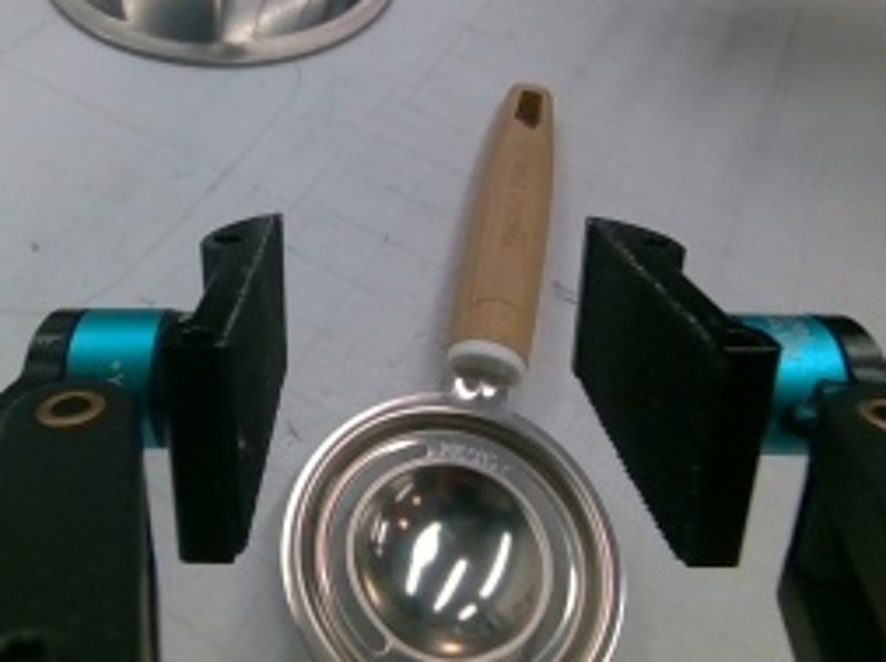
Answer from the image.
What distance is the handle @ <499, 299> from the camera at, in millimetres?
Approximately 201 millimetres.
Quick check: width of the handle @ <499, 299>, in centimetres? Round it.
Looks like 2 centimetres.
